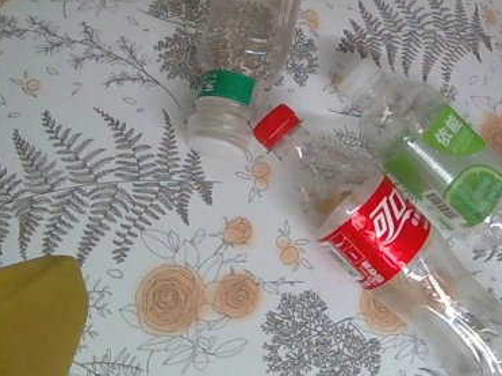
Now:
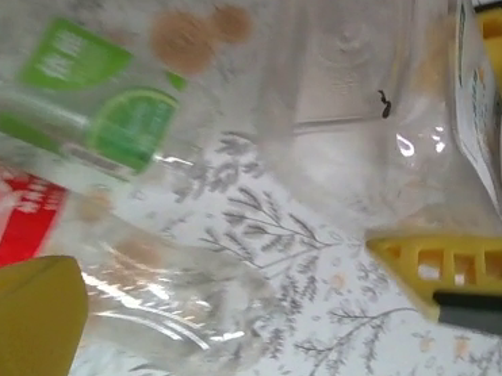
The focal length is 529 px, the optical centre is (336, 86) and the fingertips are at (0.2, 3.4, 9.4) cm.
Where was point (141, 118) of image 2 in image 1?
[484, 188]
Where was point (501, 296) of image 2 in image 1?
out of view
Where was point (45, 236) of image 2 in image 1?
[423, 244]
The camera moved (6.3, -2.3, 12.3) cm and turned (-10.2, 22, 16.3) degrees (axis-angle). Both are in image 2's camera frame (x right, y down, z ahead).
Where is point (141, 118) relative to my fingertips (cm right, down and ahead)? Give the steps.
Match in image 1: (484, 188)
Lens distortion: small
Without the rotation = (484, 188) rotated by (10.2, -22, -16.3) degrees = (287, 76)
Disparity in x = 287 − 141 = 146 px
Pixels from centre = 287 − 336 = -49 px
Depth = (focal length × move right − pixels from centre × move ahead) / disparity = (529 × 6.3 − (-49) × 12.3) / 146 = (3332.7 − (-602.7)) / 146 = 3935.4 / 146 = 27.0 cm
Right of the camera = (x − centre x) × depth / focal length = (141 − 336) × 27.0 / 529 = -10.0 cm
Down from the camera = (y − centre y) × depth / focal length = (118 − 86) × 27.0 / 529 = 1.6 cm
From the fingertips = (right, down, depth) − fingertips = (-10.0, 1.6, 27.0) − (0.2, 3.4, 9.4) = (-10.2, -1.8, 17.6) cm
Between the fingers? no
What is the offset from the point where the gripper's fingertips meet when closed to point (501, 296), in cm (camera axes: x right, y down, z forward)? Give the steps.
Match in image 1: out of view, so can't triangulate
Depth by eye ≈ 16.9 cm
Right of the camera = (x − centre x) × depth / focal length = (501 − 336) × 16.9 / 529 = 5.3 cm
Down from the camera = (y − centre y) × depth / focal length = (296 − 86) × 16.9 / 529 = 6.7 cm
From the fingertips = (right, down, depth) − fingertips = (5.3, 6.7, 16.9) − (0.2, 3.4, 9.4) = (5.1, 3.3, 7.5) cm
Between the fingers? no
